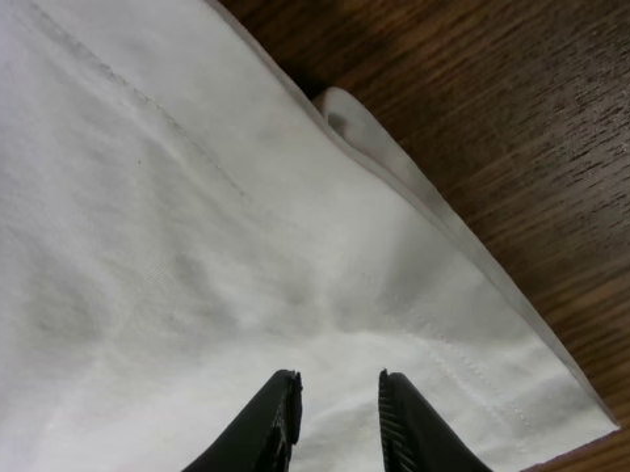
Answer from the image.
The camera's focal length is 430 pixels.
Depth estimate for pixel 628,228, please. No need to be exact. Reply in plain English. In camera coordinates, pixel 628,228 has a depth of 10 cm.
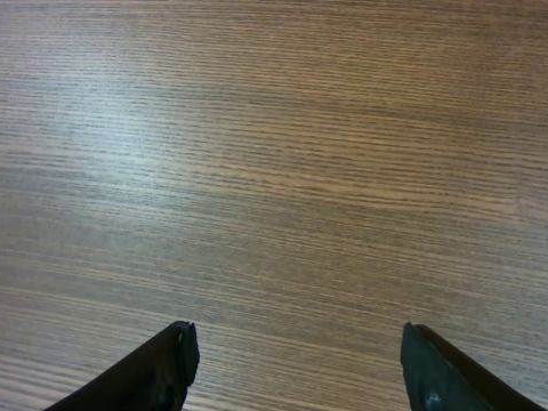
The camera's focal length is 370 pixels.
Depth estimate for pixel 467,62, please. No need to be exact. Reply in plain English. In camera coordinates, pixel 467,62 has a depth of 20 cm.
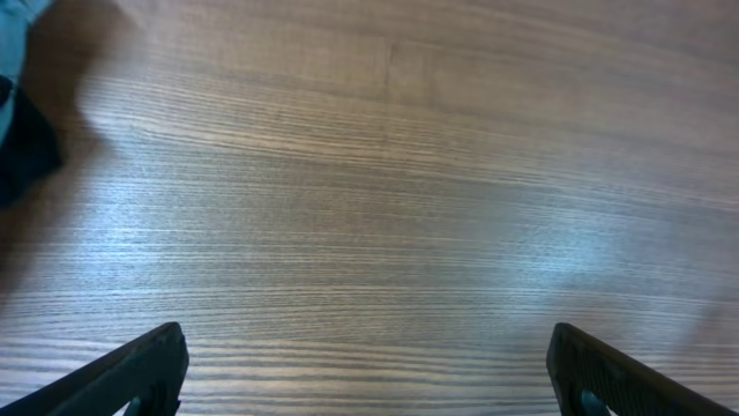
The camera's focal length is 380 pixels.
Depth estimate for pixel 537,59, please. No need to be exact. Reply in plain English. In camera coordinates, pixel 537,59 has a depth of 32 cm.
